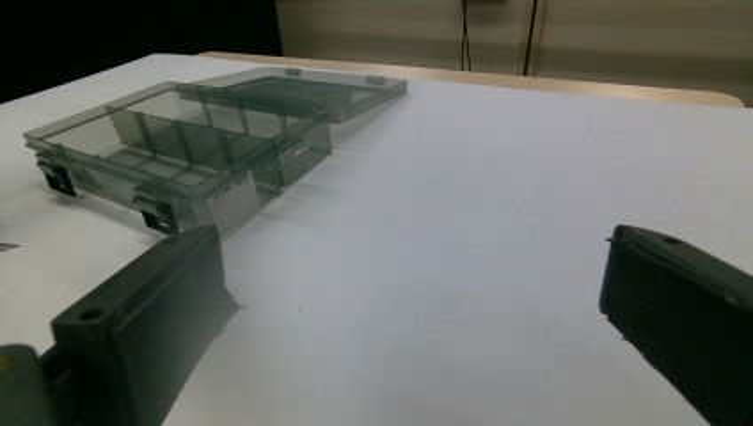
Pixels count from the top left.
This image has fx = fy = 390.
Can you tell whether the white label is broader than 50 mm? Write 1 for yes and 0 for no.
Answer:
0
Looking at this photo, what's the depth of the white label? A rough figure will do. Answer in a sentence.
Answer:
Its depth is about 232 mm.
